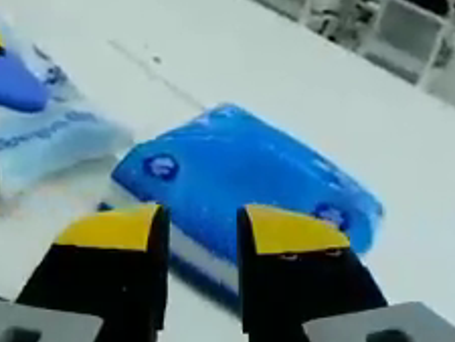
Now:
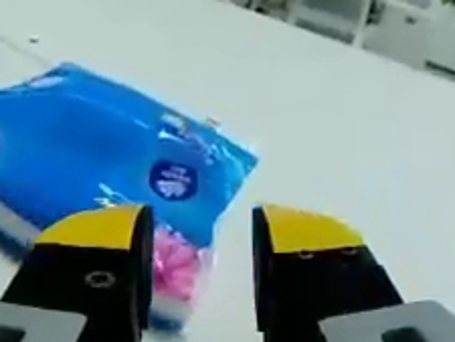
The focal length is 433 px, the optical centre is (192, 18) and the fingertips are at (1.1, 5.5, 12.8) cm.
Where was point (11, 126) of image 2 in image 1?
[189, 162]
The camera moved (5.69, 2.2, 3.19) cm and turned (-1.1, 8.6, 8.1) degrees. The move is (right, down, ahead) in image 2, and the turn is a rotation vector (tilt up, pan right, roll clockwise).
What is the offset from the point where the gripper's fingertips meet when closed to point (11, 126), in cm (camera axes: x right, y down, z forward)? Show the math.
In image 1: (189, 162)
Lens distortion: too large to triangulate
Estimated depth ~ 17.1 cm
Right of the camera ~ -7.8 cm
Down from the camera ~ 4.7 cm
Offset = (right, down, depth) - fingertips = (-7.8, 4.7, 17.1) - (1.1, 5.5, 12.8) = (-8.9, -0.8, 4.3) cm
If I closed now, would that point be between the fingertips? no
